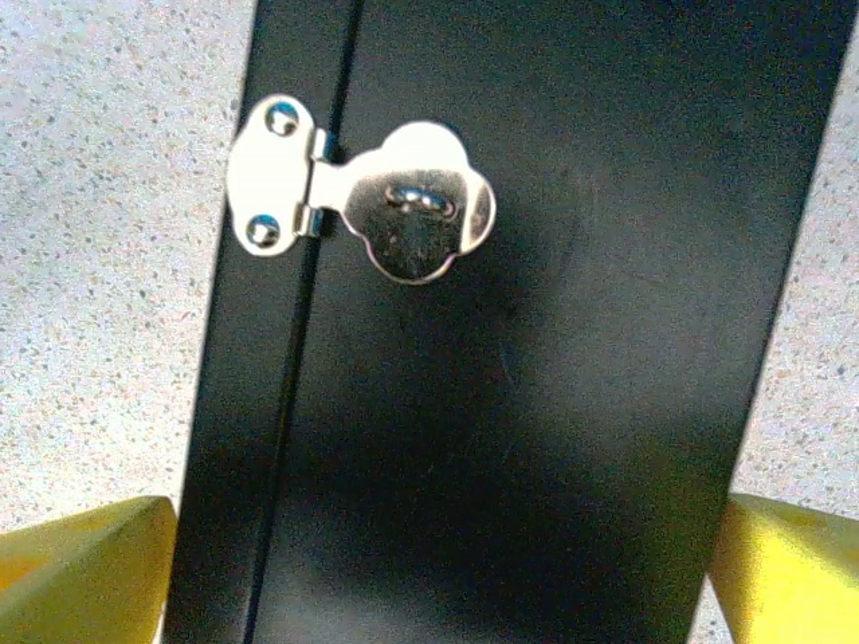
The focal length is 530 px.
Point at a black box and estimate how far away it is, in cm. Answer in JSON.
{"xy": [537, 403], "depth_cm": 7.9}
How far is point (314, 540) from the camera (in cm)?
8.5
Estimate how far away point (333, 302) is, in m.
0.080
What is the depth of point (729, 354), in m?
0.076
